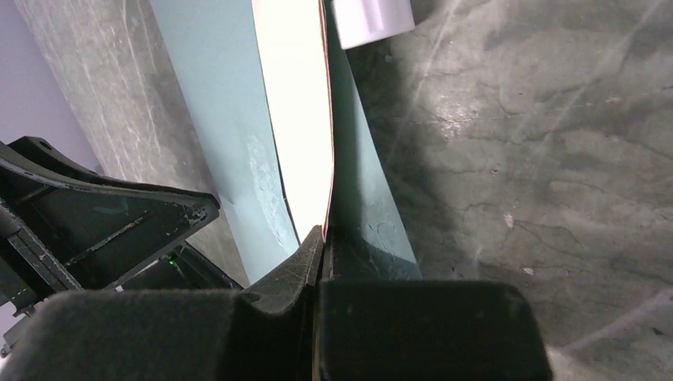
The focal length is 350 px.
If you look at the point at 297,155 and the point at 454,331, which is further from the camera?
the point at 297,155

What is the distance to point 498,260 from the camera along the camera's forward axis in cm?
10.8

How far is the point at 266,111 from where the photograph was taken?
0.154m

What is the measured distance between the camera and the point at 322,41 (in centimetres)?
10.9

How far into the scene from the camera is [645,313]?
0.085 meters

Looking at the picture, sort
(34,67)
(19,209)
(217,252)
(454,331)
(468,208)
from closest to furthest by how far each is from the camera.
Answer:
(454,331) < (468,208) < (19,209) < (217,252) < (34,67)

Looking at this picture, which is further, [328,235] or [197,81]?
[197,81]

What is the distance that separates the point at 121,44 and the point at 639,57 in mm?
287

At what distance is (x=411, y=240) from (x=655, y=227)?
7.1 cm

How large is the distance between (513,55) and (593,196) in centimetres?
3.9

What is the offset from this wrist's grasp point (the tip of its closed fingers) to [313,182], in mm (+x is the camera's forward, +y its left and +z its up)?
(2, 7, 21)

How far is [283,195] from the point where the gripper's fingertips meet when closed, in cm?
3.9

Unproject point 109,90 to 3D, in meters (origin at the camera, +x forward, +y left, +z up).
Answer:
(0.316, 0.216, 0.091)

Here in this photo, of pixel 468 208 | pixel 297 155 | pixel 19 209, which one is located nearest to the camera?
pixel 468 208

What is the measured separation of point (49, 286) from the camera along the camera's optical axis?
0.591ft

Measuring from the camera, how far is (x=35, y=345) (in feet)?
0.099

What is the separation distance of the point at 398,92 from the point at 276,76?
56mm

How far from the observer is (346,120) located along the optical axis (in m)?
0.121

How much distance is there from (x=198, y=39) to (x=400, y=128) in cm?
11.9

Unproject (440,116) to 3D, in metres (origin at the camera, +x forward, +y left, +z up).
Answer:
(0.099, -0.028, 0.021)

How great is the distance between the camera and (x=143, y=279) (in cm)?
35.6

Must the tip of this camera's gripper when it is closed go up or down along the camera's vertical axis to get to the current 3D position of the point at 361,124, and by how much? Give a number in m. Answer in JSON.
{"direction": "up", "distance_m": 0.040}

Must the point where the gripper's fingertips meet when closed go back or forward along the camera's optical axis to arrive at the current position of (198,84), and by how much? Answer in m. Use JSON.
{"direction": "forward", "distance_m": 0.039}

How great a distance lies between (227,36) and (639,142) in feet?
0.489

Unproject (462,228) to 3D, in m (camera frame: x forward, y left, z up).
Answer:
(0.112, -0.039, -0.013)

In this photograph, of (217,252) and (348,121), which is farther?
(217,252)

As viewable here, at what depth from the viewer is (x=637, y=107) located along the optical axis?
0.225 ft
